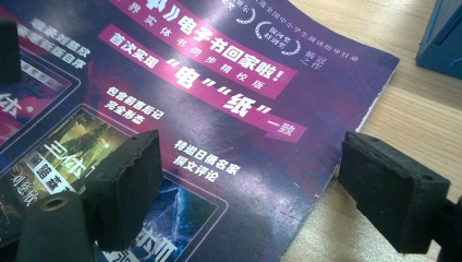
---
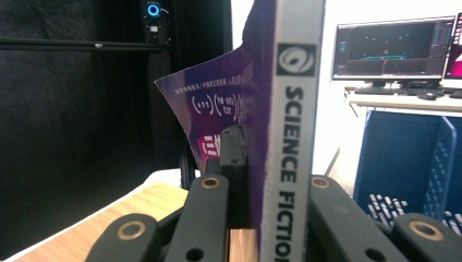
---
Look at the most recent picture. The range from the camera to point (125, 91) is 1.371 m.
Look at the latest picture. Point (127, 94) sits 1.379 m from the camera.
